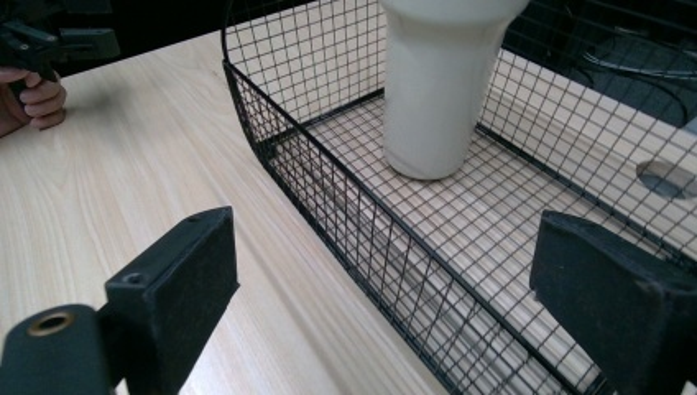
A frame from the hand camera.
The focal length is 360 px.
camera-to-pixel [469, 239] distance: 28.0 centimetres.
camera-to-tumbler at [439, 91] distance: 24.7 centimetres.
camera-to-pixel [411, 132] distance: 28.3 centimetres.
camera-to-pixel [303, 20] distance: 56.1 centimetres.
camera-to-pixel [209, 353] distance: 23.1 centimetres.
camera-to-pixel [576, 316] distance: 8.0 centimetres.
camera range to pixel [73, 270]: 27.3 centimetres.
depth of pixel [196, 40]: 52.8 centimetres.
